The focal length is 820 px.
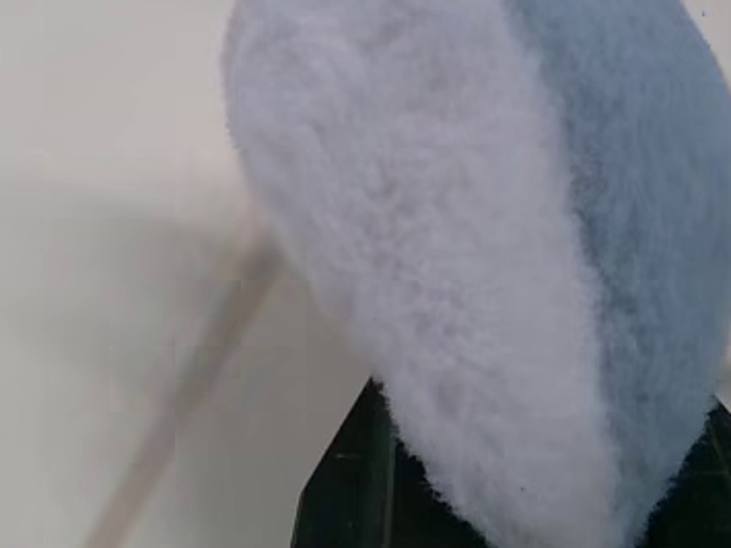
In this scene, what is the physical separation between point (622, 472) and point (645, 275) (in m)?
0.015

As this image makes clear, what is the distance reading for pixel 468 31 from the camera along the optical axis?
62 millimetres

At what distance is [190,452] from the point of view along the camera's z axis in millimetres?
152

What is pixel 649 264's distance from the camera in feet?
0.201

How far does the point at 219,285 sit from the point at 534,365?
0.112 metres

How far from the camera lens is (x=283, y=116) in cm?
6.7

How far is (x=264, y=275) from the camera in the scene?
0.528 ft

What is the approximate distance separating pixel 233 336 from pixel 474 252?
10.4 cm

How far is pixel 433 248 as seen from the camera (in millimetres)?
61

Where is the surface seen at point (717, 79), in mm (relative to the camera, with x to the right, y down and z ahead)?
(32, -18, 70)

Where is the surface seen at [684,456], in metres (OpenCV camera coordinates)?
(0.025, 0.015, 0.064)

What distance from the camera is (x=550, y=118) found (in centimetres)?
6.0

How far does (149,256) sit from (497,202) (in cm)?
12.3

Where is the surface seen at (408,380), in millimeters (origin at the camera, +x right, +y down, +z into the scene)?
(3, 8, 62)

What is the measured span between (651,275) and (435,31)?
0.083 ft

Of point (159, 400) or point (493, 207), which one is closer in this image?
point (493, 207)

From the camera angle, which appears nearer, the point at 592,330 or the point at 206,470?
the point at 592,330

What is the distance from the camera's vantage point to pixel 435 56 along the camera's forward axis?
6.3 centimetres

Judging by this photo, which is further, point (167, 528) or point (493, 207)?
point (167, 528)

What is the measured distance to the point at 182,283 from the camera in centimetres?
16.6
